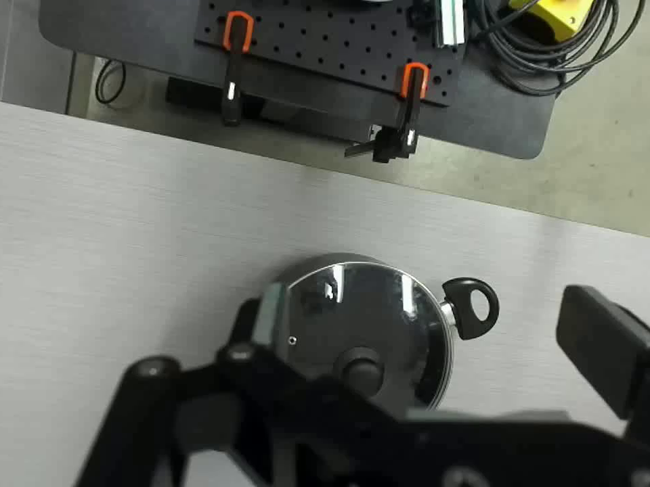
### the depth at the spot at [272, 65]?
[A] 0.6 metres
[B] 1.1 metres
A

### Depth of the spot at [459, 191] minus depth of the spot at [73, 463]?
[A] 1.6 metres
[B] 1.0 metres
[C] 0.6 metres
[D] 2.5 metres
B

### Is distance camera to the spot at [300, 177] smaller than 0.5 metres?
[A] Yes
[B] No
B

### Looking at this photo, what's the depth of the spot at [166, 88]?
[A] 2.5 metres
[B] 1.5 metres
B

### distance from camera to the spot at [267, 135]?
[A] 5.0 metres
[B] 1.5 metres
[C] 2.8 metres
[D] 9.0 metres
B

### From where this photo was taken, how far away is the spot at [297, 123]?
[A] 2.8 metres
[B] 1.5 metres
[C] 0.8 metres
B

